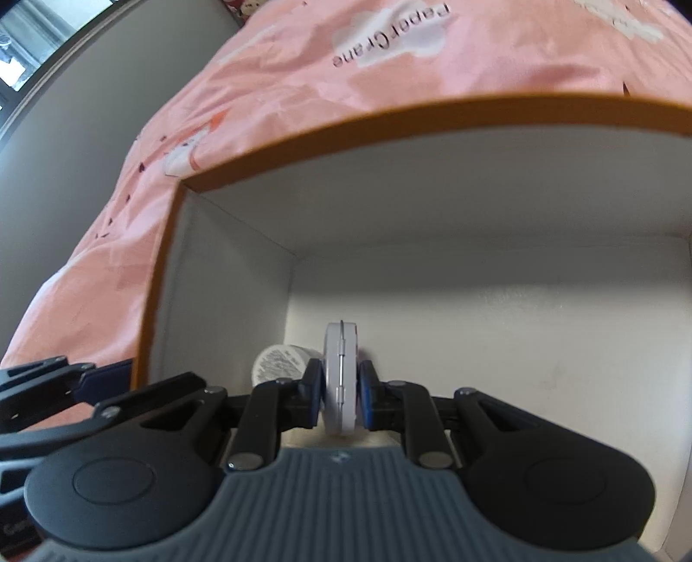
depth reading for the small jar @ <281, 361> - 7 inches
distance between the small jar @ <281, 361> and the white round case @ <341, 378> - 3 inches
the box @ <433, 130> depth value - 4 inches
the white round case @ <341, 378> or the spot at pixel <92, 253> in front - the white round case @ <341, 378>
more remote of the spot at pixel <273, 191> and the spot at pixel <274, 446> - the spot at pixel <273, 191>
